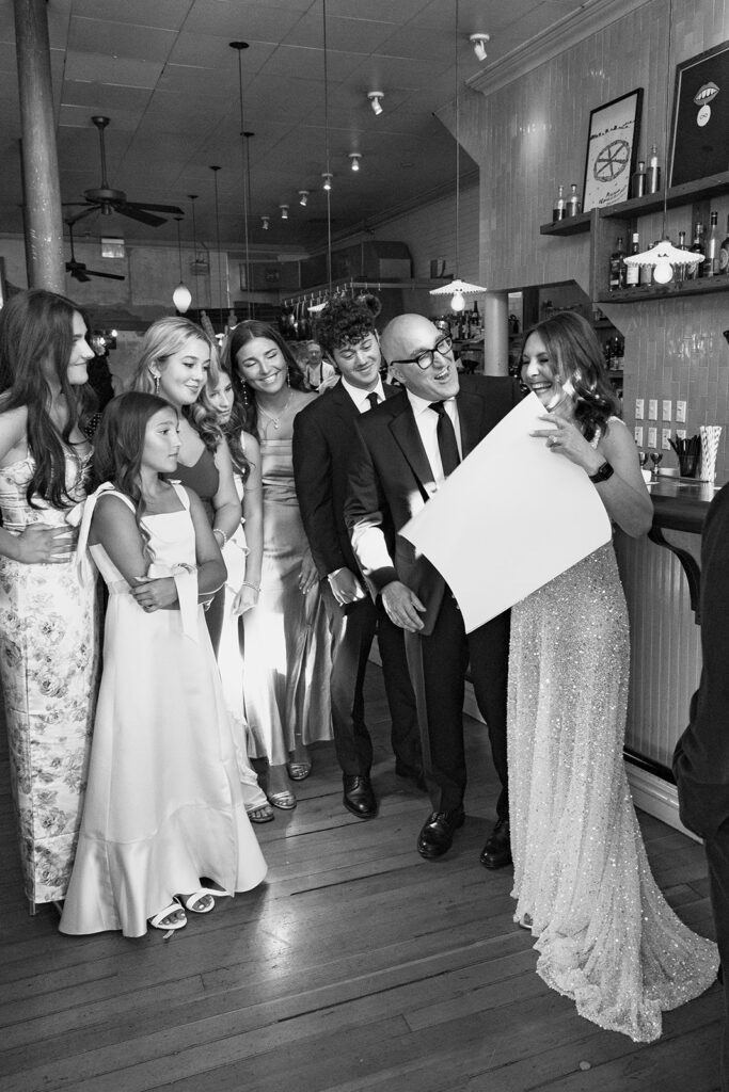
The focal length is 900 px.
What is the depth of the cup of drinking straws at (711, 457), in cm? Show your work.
Opposite edges: (711, 425), (710, 484)
Actual size ≈ 27.2 cm
Apparent size = √((711 - 710)² + (484 - 425)²) = 59 px
Depth = focal length · actual size / apparent size = 900 · 27.2 / 59 = 414.9 cm
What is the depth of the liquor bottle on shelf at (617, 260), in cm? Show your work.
Opposite edges: (618, 237), (618, 289)
Actual size ≈ 35.5 cm
Apparent size = 289 - 237 = 52 px
Depth = focal length · actual size / apparent size = 900 · 35.5 / 52 = 614.4 cm
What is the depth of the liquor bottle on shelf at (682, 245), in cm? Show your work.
Opposite edges: (683, 230), (681, 281)
Actual size ≈ 31.4 cm
Apparent size = √((683 - 681)² + (281 - 230)²) = 51 px
Depth = focal length · actual size / apparent size = 900 · 31.4 / 51 = 554.1 cm
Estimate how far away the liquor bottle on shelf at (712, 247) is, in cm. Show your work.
Opposite edges: (714, 210), (710, 276)
Actual size ≈ 39.1 cm
Apparent size = √((714 - 710)² + (276 - 210)²) = 66 px
Depth = focal length · actual size / apparent size = 900 · 39.1 / 66 = 533.2 cm
